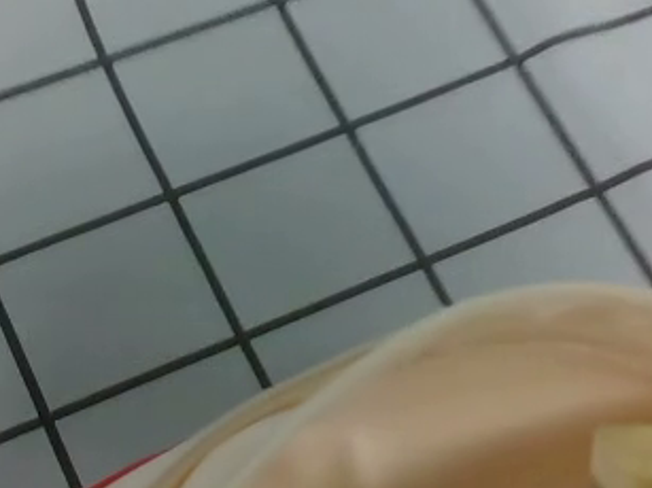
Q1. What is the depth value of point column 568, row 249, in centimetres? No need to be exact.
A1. 37 cm or so.

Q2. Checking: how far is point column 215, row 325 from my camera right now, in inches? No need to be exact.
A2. It's roughly 14 in from the lens.

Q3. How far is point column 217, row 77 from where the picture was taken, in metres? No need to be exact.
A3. It's 0.38 m away.

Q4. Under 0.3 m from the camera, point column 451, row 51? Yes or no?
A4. No

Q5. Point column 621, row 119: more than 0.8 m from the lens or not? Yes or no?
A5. No

